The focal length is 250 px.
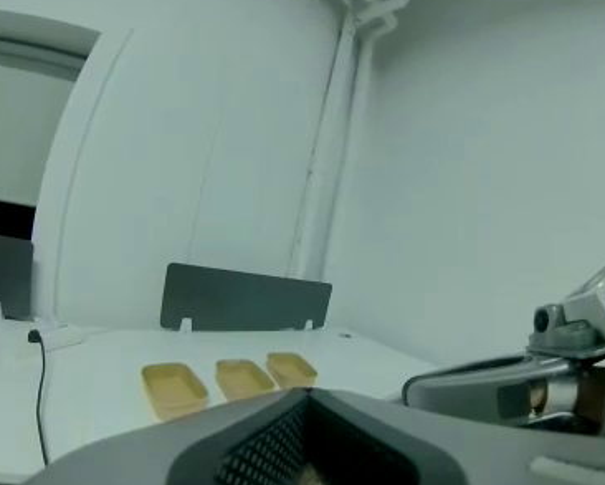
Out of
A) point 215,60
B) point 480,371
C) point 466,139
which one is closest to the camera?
point 480,371

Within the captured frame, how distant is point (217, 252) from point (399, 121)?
4.065 ft

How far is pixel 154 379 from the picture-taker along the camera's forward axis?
478 mm

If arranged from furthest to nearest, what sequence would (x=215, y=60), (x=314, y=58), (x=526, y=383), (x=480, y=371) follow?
(x=314, y=58)
(x=215, y=60)
(x=480, y=371)
(x=526, y=383)

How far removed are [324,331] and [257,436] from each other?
1233mm

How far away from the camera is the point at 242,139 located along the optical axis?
104.8 cm

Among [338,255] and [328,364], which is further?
[338,255]

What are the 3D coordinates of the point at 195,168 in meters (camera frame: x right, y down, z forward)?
(-0.417, -0.298, 0.929)

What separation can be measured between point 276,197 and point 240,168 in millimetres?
226

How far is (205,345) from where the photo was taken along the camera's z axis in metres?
0.766

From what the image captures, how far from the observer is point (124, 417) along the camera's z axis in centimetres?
34.0

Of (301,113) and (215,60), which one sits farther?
(301,113)

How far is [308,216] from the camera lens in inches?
47.59

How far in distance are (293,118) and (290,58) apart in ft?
1.117

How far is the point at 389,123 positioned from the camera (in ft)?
4.582

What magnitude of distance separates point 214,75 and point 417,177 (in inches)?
42.30

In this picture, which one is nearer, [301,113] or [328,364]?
[328,364]

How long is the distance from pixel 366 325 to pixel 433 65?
1579mm

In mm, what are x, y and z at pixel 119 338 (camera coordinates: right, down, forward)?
(-566, 286, 634)

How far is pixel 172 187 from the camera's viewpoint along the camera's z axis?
87.7 centimetres

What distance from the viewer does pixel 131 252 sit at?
0.791 meters

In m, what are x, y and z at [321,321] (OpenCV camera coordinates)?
(0.098, 0.410, 1.241)

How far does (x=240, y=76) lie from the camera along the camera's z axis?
1014mm
